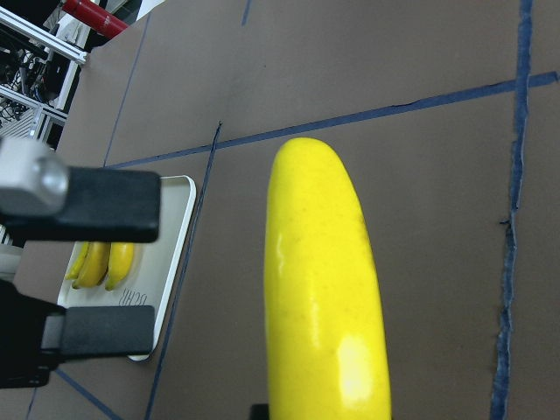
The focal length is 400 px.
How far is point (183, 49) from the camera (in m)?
0.773
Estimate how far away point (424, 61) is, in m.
0.383
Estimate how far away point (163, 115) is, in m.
0.748
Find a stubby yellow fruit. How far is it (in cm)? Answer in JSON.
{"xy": [325, 334], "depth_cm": 10.5}
